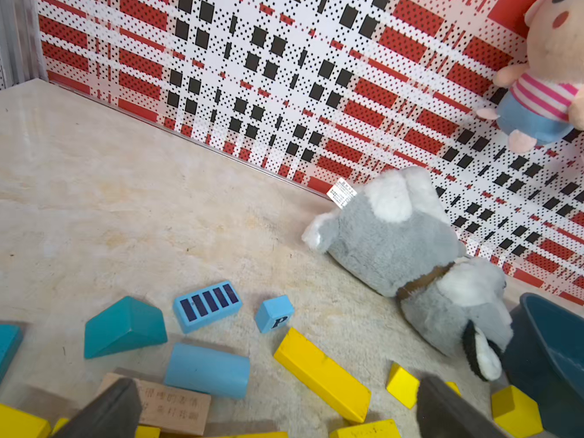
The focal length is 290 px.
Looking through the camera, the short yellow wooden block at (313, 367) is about 26.1 centimeters away.
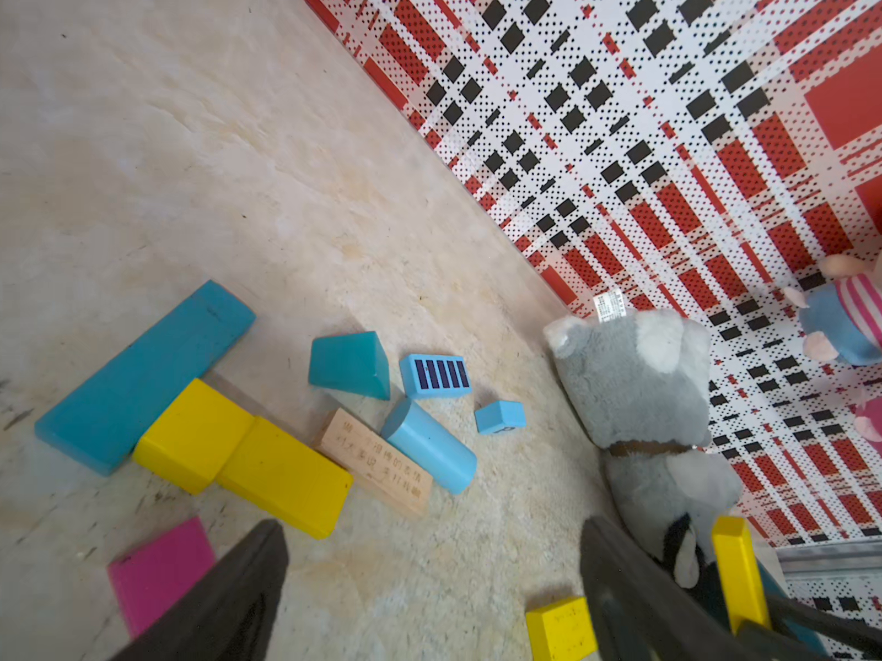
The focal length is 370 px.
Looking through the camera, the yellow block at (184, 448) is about 14.5 centimeters away.
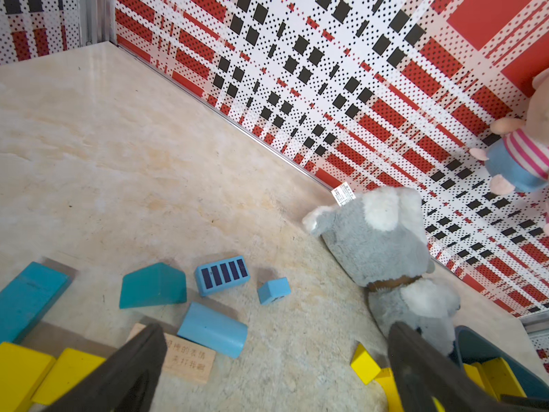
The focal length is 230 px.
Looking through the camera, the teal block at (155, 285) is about 21.0 centimeters away.
